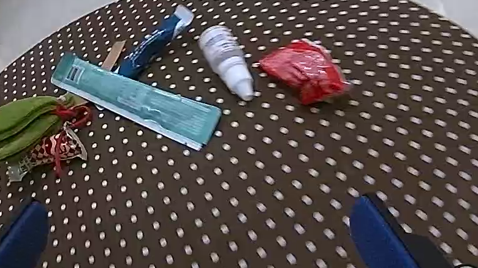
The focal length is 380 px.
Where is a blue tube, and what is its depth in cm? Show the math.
Pixel: (152, 42)
Edge pixels: (121, 75), (188, 8)
Apparent size = sqrt((188 - 121)**2 + (75 - 8)**2) = 95 px
Real size ~ 7.6 cm
Distance from the camera = focal length * real size / apparent size = 380 * 7.6 / 95 = 30.4 cm
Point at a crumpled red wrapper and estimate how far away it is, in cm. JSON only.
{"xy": [304, 71], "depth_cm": 22.1}
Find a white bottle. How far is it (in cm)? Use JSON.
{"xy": [227, 60], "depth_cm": 24.1}
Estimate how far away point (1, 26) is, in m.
1.990
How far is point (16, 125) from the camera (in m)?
0.243
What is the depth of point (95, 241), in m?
0.208
